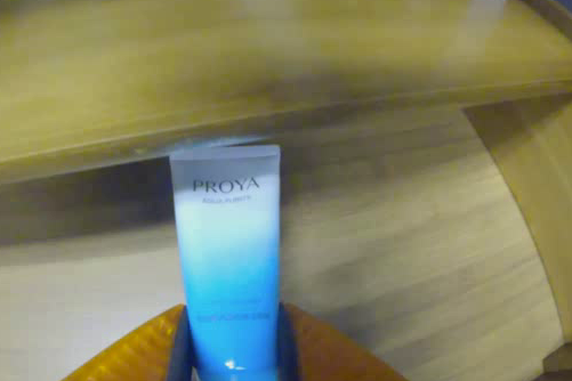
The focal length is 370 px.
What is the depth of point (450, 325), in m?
0.183
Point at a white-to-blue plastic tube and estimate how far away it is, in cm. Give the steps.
Pixel: (226, 291)
Opposite edges: (184, 280), (278, 280)
Span in the image = 278 - 184 = 94 px
True span: about 3.5 cm
Distance = focal length * true span / span in the image = 370 * 3.5 / 94 = 13.8 cm
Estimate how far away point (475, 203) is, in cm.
22.7
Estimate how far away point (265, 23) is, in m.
0.140
